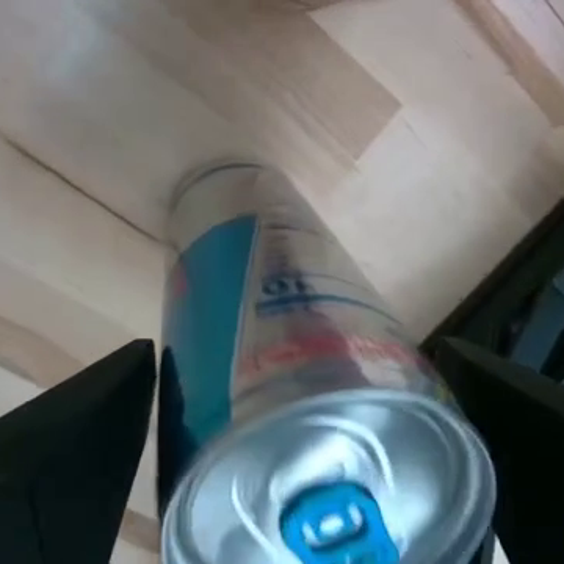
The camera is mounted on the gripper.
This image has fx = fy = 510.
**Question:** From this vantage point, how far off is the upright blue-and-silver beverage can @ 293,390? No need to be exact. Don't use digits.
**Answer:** Seven centimetres.

